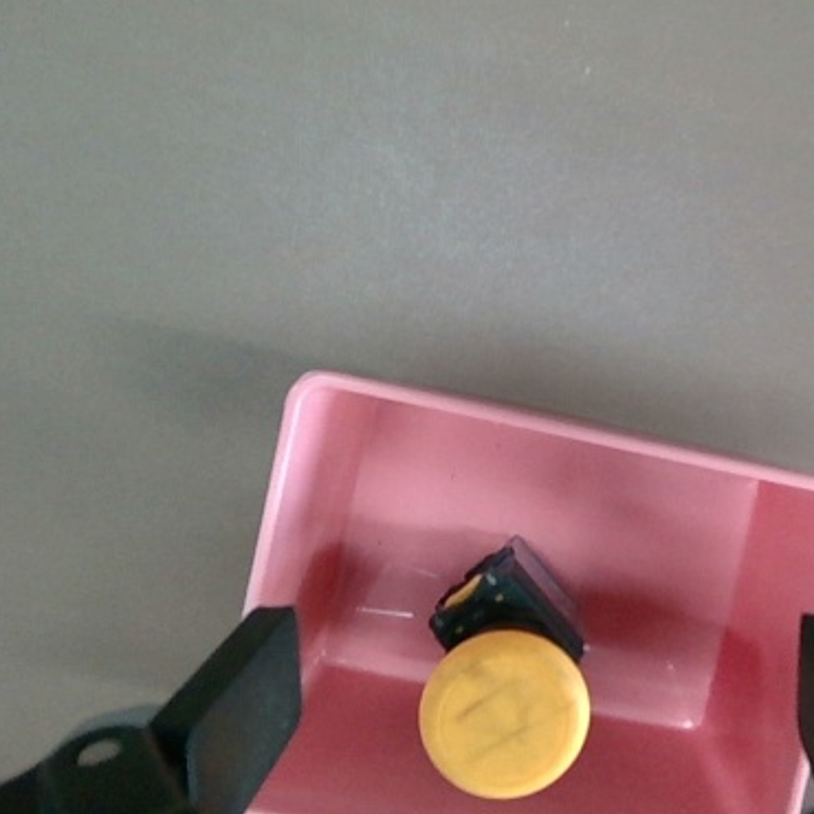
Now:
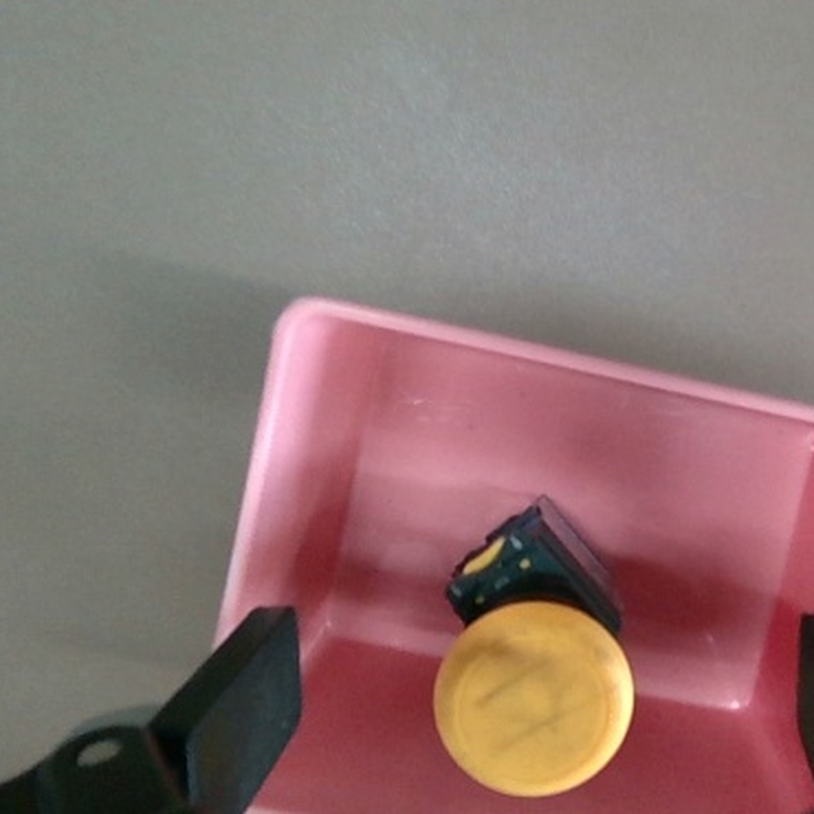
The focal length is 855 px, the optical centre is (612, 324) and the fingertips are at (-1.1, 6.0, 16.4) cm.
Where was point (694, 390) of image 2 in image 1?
[650, 450]
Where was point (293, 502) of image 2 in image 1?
[298, 546]
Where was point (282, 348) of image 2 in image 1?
[292, 414]
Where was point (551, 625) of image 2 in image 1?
[520, 650]
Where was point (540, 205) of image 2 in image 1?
[514, 279]
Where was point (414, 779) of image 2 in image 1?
[400, 787]
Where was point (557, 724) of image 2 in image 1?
[524, 736]
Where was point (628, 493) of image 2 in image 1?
[591, 535]
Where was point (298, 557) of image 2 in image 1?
[300, 593]
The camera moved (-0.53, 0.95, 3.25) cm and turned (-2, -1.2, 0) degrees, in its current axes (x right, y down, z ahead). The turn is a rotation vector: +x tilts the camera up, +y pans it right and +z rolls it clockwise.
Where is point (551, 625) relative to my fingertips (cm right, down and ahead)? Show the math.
Same point in image 1: (520, 650)
Lens distortion: small, but the parallax is too slight for a reliable depth
Depth ≈ 16.6 cm
Right of the camera = (x − centre x) × depth ÷ focal length = (551 − 612) × 16.6 ÷ 855 = -1.2 cm
Down from the camera = (y − centre y) × depth ÷ focal length = (625 − 324) × 16.6 ÷ 855 = 5.8 cm
From the fingertips = (right, down, depth) − fingertips = (-1.2, 5.8, 16.6) − (-1.1, 6.0, 16.4) = (-0.1, -0.2, 0.2) cm
Would closing now pinch that exact spot? yes
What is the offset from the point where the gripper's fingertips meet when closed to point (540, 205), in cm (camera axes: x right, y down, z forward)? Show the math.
Same point in image 1: (514, 279)
Lens distortion: small
Without the rotation = (514, 279) rotated by (2, 1.2, 0) degrees = (532, 249)
Shift in y = 249 − 205 = 44 px
Pixels from centre = 249 − 324 = -75 px
Depth = (focal length × move down − pixels from centre × move ahead) ÷ shift = (855 × 0.95 − (-75) × 3.25) ÷ 44 = (812.25 − (-243.75)) ÷ 44 = 1056 ÷ 44 = 24.0 cm
Right of the camera = (x − centre x) × depth ÷ focal length = (540 − 612) × 24.0 ÷ 855 = -2.0 cm
Down from the camera = (y − centre y) × depth ÷ focal length = (205 − 324) × 24.0 ÷ 855 = -3.3 cm
From the fingertips = (right, down, depth) − fingertips = (-2.0, -3.3, 24.0) − (-1.1, 6.0, 16.4) = (-0.9, -9.3, 7.6) cm
Would closing now pinch that exact spot? no
